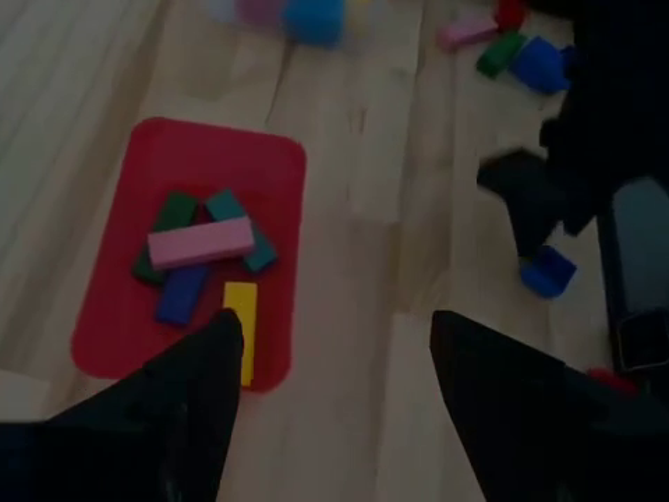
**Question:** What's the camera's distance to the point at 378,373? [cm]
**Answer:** Depth: 34.6 cm.

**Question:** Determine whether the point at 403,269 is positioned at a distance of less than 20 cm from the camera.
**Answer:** nope

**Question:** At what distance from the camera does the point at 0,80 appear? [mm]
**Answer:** I'd estimate 377 mm.

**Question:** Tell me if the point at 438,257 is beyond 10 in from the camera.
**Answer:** yep

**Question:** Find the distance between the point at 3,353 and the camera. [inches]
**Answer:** Roughly 11.5 in from the viewpoint.

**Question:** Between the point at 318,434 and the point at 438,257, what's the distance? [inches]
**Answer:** Roughly 7.1 in in a straight line.

